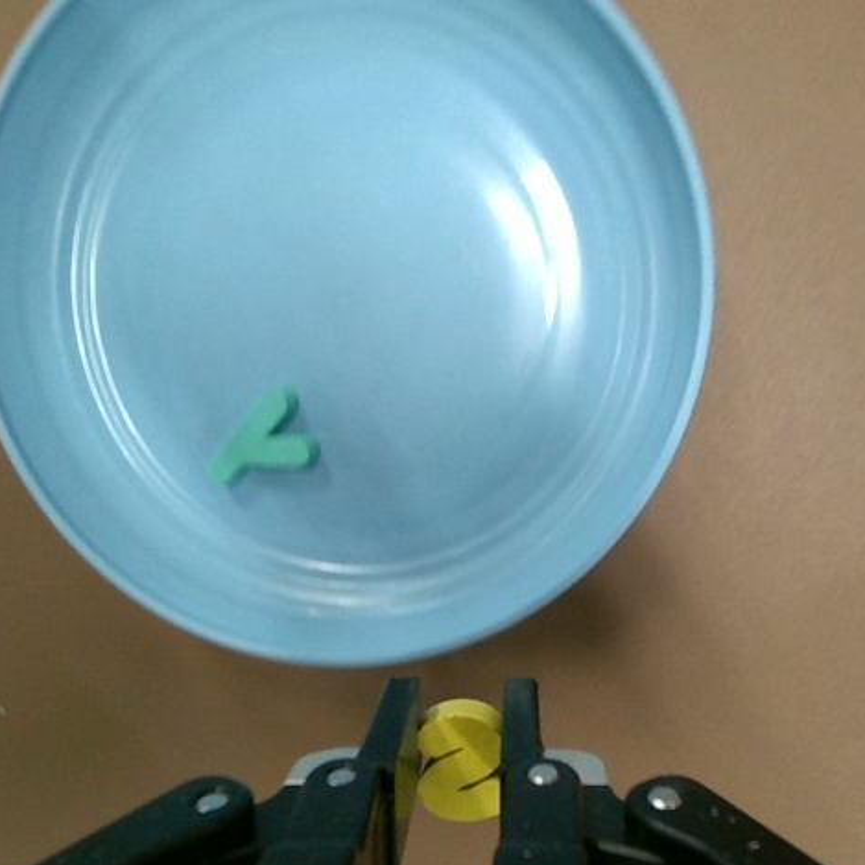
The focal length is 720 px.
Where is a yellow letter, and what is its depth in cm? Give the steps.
Pixel: (456, 757)
Edges: (459, 699), (459, 821)
Size in the image = 821 − 699 = 122 px
True size ≈ 2.6 cm
Depth = focal length × true size / size in the image = 720 × 2.6 / 122 = 15.3 cm
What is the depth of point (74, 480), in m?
0.202
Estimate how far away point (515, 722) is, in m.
0.139
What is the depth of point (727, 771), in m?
0.214
